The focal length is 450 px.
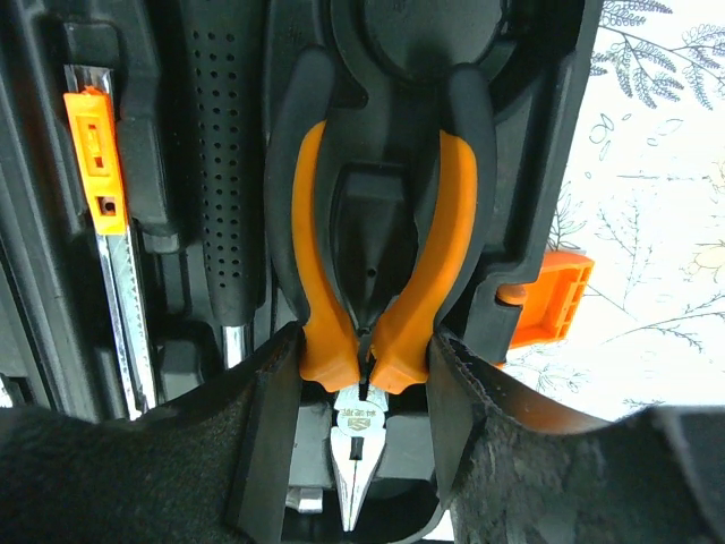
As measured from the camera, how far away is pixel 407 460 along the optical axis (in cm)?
18.3

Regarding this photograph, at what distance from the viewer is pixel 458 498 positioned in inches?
3.72

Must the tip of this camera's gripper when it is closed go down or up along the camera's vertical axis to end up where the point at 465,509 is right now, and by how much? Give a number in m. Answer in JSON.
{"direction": "down", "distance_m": 0.028}

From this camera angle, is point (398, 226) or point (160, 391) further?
point (160, 391)

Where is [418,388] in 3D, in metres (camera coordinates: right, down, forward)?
(0.021, 0.044, 0.176)

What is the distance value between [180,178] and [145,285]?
0.040 metres

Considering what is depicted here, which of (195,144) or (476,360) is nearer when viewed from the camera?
(476,360)

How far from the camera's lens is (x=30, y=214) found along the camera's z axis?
0.120 m

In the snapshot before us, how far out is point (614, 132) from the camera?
0.148m

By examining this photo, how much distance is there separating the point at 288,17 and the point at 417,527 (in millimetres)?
204

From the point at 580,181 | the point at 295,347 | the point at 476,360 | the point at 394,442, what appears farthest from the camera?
the point at 394,442

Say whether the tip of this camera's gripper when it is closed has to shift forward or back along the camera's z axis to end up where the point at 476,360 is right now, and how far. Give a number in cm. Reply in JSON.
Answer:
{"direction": "back", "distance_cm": 4.5}

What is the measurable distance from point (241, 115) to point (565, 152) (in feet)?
0.288

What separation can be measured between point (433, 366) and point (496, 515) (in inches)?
2.36

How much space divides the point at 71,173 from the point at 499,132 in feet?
0.386

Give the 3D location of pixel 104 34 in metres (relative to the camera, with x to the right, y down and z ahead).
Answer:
(-0.066, -0.061, 0.110)

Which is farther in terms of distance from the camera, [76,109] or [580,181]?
[580,181]

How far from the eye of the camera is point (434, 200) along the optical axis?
5.36 inches

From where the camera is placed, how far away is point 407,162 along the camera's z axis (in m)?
0.141

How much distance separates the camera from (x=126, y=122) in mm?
115

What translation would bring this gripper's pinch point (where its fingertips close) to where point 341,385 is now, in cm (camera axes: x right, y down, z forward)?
(-0.7, 1.5, -1.0)

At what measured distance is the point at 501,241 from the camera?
0.134 m

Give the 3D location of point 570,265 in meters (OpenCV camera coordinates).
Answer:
(0.073, -0.004, 0.159)

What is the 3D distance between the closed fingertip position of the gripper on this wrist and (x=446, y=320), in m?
0.029

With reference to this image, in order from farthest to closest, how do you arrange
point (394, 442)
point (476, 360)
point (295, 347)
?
point (394, 442) > point (295, 347) > point (476, 360)

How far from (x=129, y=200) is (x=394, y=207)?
0.077m

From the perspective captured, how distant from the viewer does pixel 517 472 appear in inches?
2.25
